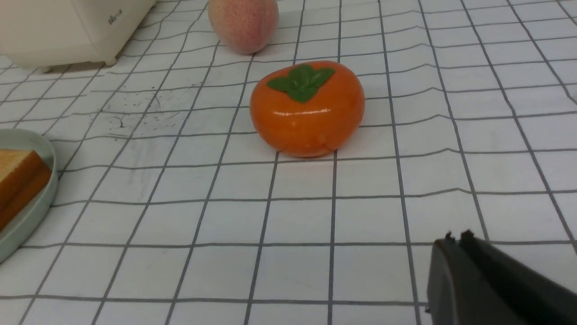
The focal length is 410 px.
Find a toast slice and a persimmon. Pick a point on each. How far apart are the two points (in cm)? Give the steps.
Toast slice: pixel (25, 172), depth: about 32.2 cm
Persimmon: pixel (307, 98), depth: about 28.6 cm
Gap across the image: about 22.7 cm
Depth gap = 32.2 - 28.6 = 3.6 cm
Total distance = sqrt(gap across the image^2 + depth gap^2) = sqrt(22.7^2 + 3.6^2) = 23.0 cm
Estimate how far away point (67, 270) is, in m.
0.280
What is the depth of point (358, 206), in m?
0.282
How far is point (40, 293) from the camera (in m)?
0.270
